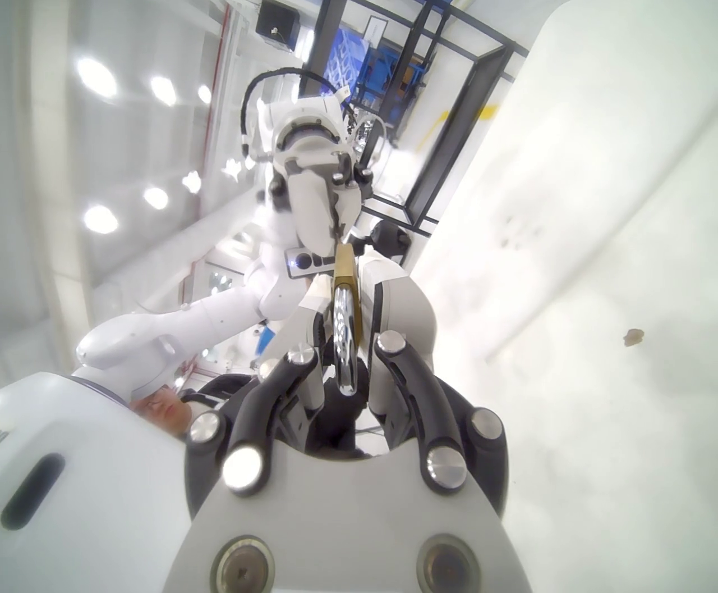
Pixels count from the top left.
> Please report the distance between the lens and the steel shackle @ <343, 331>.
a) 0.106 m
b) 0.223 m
a)
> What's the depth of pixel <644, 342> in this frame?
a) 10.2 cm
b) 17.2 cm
b)
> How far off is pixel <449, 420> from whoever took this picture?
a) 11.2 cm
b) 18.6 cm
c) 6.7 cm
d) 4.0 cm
c)
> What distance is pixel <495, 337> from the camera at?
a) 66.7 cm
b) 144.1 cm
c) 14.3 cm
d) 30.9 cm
d)
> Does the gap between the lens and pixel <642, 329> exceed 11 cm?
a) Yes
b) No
a)
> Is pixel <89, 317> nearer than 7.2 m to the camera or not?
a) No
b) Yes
b)
